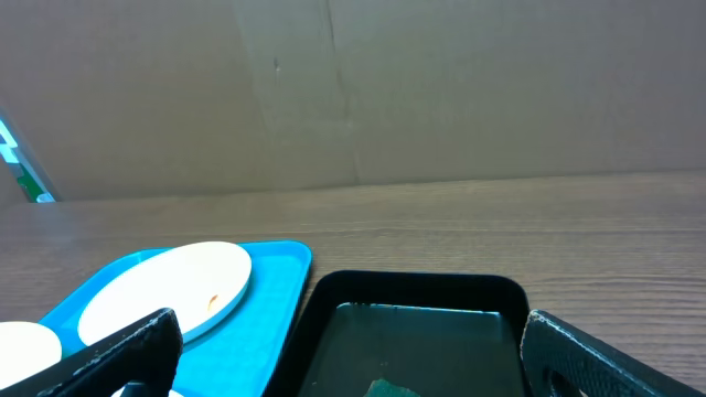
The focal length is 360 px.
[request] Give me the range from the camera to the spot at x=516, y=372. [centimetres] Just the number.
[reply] 27.4
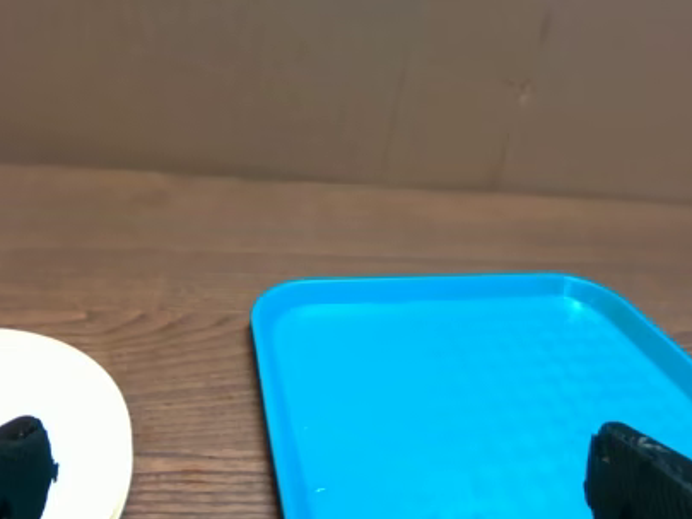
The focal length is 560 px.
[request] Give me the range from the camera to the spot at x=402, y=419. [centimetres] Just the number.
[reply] 33.2
